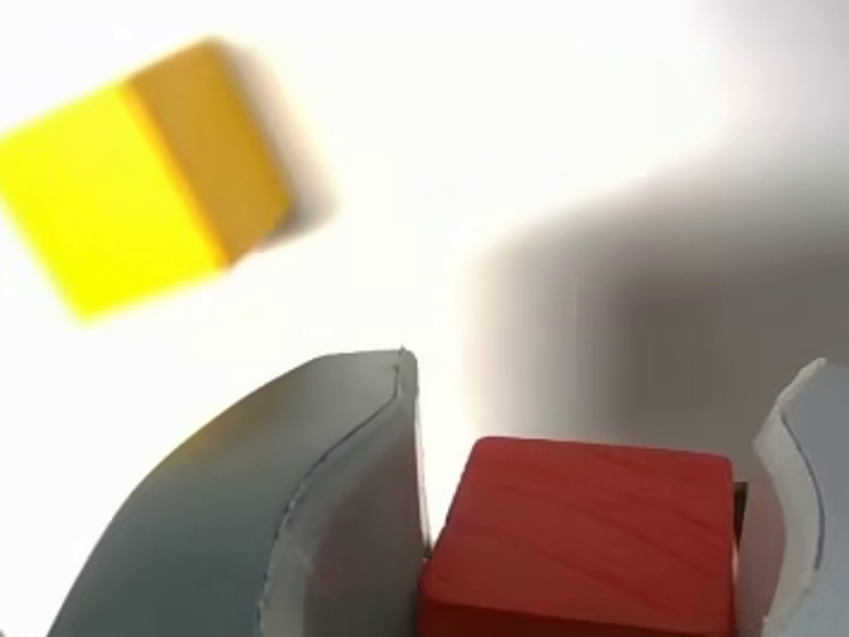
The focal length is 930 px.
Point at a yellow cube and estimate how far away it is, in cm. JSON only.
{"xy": [149, 182], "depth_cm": 17.3}
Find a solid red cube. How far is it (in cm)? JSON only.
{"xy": [542, 623], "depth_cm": 10.8}
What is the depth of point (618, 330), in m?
0.211
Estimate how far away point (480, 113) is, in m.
0.192
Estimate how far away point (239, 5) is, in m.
0.192
